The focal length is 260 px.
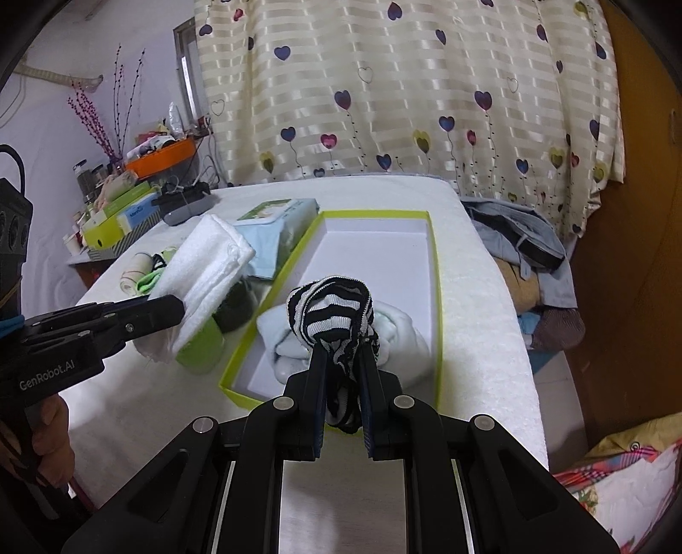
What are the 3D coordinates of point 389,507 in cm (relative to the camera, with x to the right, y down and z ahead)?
(3.1, 13.8, 11.7)

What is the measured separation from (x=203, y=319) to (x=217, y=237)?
0.163 ft

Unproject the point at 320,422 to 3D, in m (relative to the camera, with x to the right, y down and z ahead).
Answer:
(-0.006, 0.044, 0.076)

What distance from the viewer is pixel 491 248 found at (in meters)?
0.566

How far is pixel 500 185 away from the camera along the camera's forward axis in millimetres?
707

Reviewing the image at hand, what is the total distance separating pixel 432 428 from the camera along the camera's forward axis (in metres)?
0.064

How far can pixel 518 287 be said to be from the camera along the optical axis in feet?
1.700

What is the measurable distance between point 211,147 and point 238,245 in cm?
94.4

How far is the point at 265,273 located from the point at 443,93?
67.9 centimetres

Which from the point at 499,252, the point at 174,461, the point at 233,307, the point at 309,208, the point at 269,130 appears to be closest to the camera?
the point at 174,461

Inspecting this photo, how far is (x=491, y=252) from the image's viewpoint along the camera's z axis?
56.6 centimetres

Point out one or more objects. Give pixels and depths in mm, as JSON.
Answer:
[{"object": "white cloth", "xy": [401, 337], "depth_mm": 157}, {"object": "black-and-white striped sock", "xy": [333, 311], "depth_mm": 112}]

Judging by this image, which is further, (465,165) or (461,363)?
(465,165)

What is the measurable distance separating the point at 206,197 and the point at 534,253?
0.802 metres

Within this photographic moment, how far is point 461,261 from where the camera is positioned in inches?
11.47

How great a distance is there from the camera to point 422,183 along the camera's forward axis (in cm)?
51.0

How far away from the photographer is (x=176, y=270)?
13.6 cm

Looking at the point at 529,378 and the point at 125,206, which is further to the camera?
the point at 125,206
